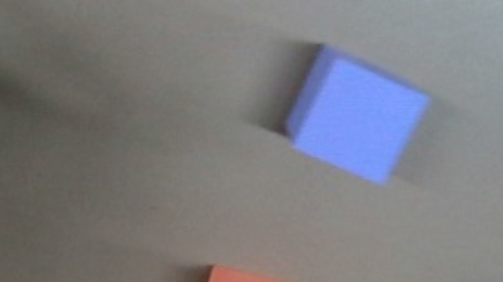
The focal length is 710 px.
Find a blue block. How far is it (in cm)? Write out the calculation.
Position in the image: (353, 116)
Endpoints: (333, 164), (377, 69)
Apparent span = √((377 − 333)² + (164 − 69)²) = 105 px
Physical span ≈ 6.2 cm
Depth = focal length × physical span ÷ apparent span = 710 × 6.2 ÷ 105 = 41.9 cm
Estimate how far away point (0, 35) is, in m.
0.478
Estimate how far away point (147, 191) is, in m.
0.507
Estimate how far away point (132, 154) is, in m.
0.499
